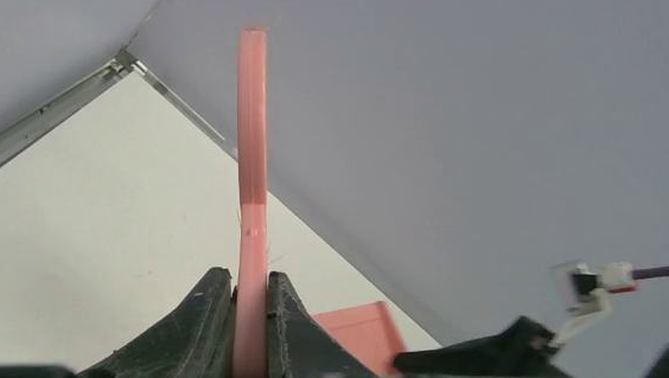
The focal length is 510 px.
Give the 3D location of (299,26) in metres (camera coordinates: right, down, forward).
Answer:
(-0.052, -0.232, 0.750)

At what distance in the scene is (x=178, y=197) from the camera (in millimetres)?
683

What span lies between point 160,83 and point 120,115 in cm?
13.8

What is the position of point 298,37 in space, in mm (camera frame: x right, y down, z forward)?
(-55, -219, 758)

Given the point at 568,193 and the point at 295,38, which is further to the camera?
the point at 568,193

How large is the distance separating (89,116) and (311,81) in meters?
0.325

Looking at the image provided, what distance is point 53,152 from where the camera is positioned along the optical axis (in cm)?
57.0

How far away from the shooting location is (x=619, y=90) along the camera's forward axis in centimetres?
73.8

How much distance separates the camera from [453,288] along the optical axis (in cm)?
95.7

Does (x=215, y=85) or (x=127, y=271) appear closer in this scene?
(x=127, y=271)

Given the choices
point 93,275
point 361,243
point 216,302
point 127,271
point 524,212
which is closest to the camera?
point 216,302

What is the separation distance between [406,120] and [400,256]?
262 mm

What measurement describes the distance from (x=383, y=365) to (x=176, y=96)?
1.869ft

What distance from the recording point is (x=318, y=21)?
0.744 metres

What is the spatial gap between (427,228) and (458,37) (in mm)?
319

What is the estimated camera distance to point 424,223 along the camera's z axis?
89.3cm

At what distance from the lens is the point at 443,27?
727 millimetres

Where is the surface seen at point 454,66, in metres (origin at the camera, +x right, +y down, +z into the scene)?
(0.164, -0.169, 0.751)

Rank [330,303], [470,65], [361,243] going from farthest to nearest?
[361,243] > [330,303] > [470,65]

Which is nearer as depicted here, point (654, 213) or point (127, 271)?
point (127, 271)

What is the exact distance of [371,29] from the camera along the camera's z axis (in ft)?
2.423

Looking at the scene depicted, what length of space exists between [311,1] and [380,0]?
0.308 feet

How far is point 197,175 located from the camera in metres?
0.741
